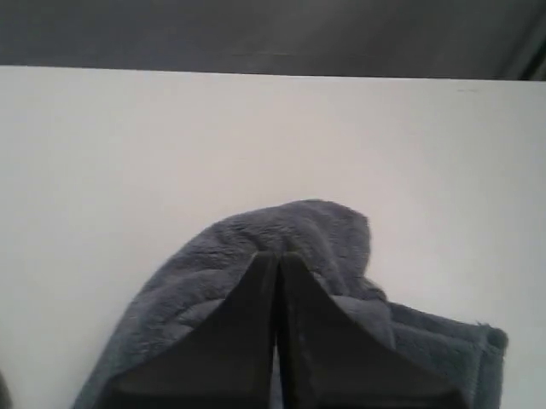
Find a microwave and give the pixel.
No microwave in view, so I can't say.

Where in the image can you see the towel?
(299, 230)

